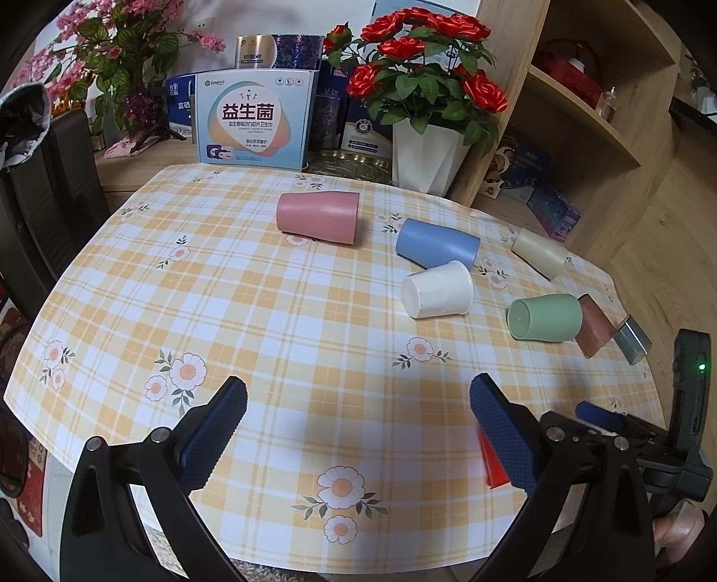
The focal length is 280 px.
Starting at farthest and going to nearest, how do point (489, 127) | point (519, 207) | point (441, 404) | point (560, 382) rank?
point (519, 207) > point (489, 127) > point (560, 382) > point (441, 404)

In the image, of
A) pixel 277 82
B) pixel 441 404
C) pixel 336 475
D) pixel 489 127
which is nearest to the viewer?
pixel 336 475

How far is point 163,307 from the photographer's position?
0.255m

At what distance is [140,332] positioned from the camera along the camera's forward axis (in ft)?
0.747

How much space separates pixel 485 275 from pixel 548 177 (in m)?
0.654

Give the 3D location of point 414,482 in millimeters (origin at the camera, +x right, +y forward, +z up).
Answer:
(50, 196, -160)

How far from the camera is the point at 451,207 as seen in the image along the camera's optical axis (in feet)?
1.672

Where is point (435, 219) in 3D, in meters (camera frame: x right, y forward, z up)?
(0.145, 0.477, 0.143)

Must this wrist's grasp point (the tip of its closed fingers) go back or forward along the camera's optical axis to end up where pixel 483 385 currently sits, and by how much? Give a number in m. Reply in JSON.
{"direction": "back", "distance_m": 0.030}

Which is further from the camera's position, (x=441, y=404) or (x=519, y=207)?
(x=519, y=207)

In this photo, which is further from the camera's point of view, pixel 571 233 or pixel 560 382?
pixel 571 233

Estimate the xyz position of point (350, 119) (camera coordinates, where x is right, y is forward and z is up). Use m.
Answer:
(-0.016, 0.627, 0.476)

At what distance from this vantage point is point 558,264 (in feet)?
1.329

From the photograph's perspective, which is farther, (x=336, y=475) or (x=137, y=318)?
(x=137, y=318)

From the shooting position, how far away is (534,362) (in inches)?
12.12

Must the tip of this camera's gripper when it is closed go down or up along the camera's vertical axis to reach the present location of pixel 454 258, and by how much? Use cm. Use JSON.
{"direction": "up", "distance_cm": 8.3}

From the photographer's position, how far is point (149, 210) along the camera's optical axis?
0.357 meters

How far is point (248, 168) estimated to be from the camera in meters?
0.491

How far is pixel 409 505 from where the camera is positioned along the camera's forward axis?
0.181 m

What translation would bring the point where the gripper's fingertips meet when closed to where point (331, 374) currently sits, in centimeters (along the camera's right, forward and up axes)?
(-2.3, 12.2, -3.7)

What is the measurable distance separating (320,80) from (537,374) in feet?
2.526

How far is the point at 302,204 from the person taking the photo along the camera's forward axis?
0.334 metres

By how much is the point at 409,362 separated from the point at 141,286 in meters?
0.330

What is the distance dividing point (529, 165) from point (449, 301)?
2.319 ft

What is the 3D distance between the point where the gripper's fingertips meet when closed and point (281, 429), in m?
0.126

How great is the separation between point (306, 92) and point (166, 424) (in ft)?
1.910

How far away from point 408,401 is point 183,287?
0.278 m
